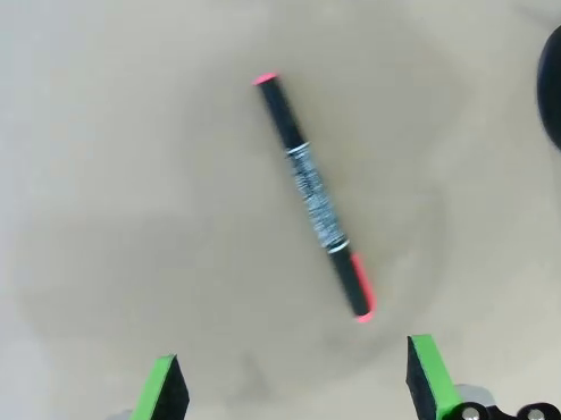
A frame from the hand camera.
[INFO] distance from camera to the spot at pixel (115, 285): 21.4 centimeters.
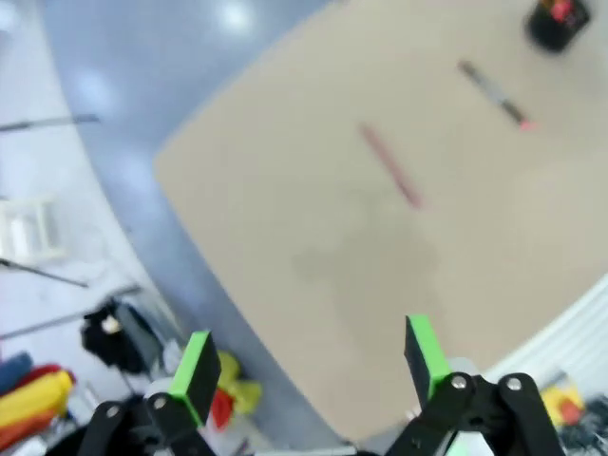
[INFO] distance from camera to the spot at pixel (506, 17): 39.2 centimeters.
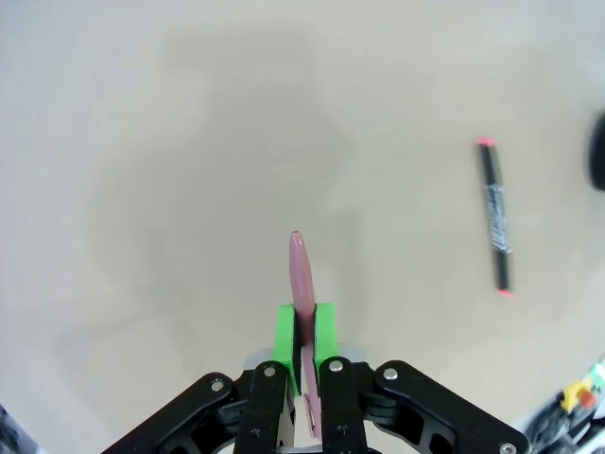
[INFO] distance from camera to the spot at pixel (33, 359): 21.2 centimeters.
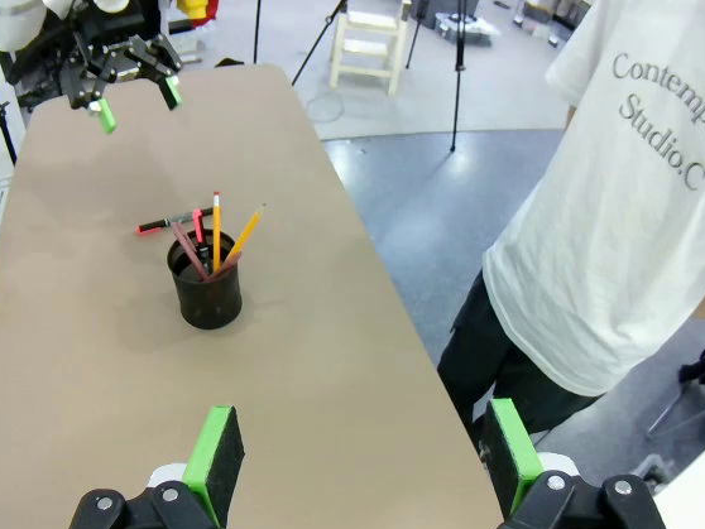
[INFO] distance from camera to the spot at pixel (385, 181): 225.8 centimeters.
